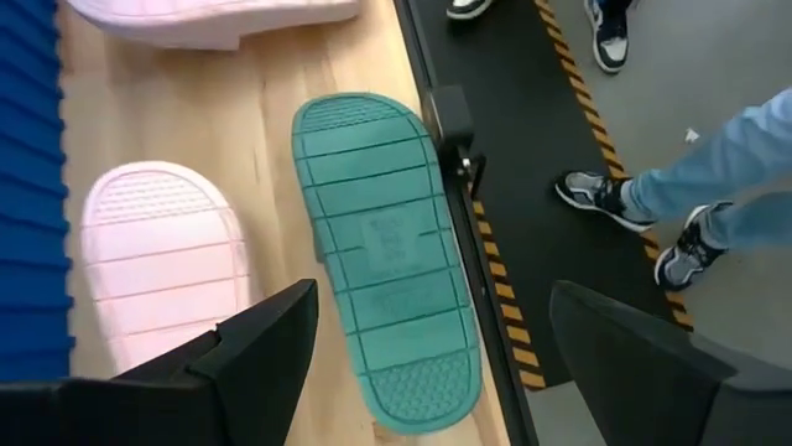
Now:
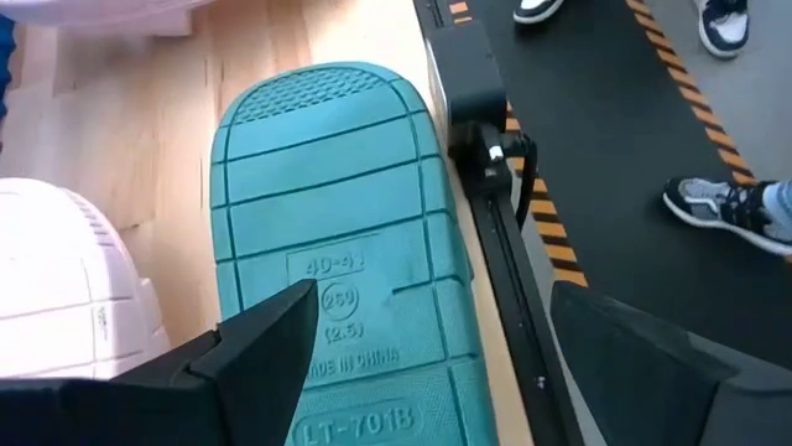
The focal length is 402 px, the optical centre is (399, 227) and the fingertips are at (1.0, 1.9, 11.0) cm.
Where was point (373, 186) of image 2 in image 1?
[402, 178]
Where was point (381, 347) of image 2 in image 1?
[414, 262]
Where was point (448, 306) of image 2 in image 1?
[448, 242]
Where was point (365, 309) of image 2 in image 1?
[405, 244]
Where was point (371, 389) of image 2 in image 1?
[410, 282]
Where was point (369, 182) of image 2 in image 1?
[399, 176]
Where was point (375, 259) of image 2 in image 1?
[407, 219]
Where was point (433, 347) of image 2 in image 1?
[441, 262]
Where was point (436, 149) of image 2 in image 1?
[436, 159]
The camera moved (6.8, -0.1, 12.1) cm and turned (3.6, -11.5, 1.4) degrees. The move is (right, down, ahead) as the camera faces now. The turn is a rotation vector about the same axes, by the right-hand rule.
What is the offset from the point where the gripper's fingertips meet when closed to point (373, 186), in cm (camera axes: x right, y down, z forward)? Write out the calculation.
In image 1: (402, 178)
Lens distortion: small
Without the rotation = (402, 178) rotated by (-3.6, 11.5, -1.4) degrees = (483, 202)
Disparity in x = 483 - 373 = 110 px
Pixels from centre = 483 - 399 = 84 px
Depth = (focal length * move right - pixels from centre * move ahead) / disparity = (402 * 6.8 - 84 * 12.1) / 110 = (2733.6 - 1016.4) / 110 = 1717.2 / 110 = 15.6 cm
Right of the camera = (x - centre x) * depth / focal length = (373 - 399) * 15.6 / 402 = -1.0 cm
Down from the camera = (y - centre y) * depth / focal length = (186 - 227) * 15.6 / 402 = -1.6 cm
From the fingertips = (right, down, depth) - fingertips = (-1.0, -1.6, 15.6) - (1.0, 1.9, 11.0) = (-2.0, -3.5, 4.6) cm
Between the fingers? no
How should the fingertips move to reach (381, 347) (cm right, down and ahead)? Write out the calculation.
In image 1: (414, 262)
Lens distortion: small
Without the rotation = (414, 262) rotated by (-3.6, 11.5, -1.4) degrees = (498, 288)
Disparity in x = 498 - 381 = 117 px
Pixels from centre = 498 - 399 = 99 px
Depth = (focal length * move right - pixels from centre * move ahead) / disparity = (402 * 6.8 - 99 * 12.1) / 117 = (2733.6 - 1197.9) / 117 = 1535.7 / 117 = 13.1 cm
Right of the camera = (x - centre x) * depth / focal length = (381 - 399) * 13.1 / 402 = -0.6 cm
Down from the camera = (y - centre y) * depth / focal length = (347 - 227) * 13.1 / 402 = 3.9 cm
From the fingertips = (right, down, depth) - fingertips = (-0.6, 3.9, 13.1) - (1.0, 1.9, 11.0) = (-1.6, 2.0, 2.1) cm
Between the fingers? no
